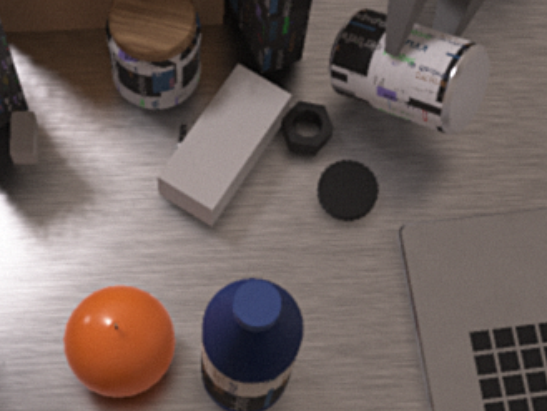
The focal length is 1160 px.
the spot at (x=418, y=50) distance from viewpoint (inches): 34.9
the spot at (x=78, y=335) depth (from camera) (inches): 33.4
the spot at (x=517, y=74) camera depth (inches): 40.2
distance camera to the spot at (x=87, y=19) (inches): 39.1
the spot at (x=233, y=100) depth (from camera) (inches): 37.5
